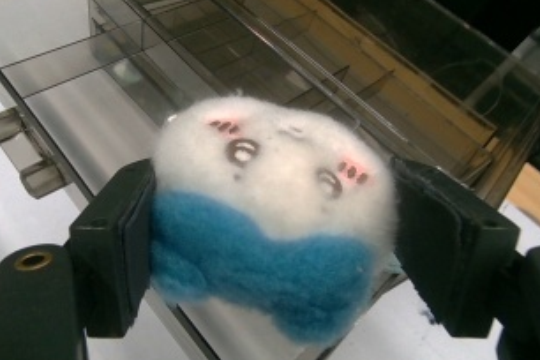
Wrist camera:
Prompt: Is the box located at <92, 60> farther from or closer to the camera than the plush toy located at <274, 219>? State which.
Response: Farther

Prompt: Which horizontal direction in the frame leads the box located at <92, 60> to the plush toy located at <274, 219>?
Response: Right

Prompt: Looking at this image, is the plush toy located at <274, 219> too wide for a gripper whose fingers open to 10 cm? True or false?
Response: False

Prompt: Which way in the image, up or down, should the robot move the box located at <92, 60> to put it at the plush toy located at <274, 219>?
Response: Down

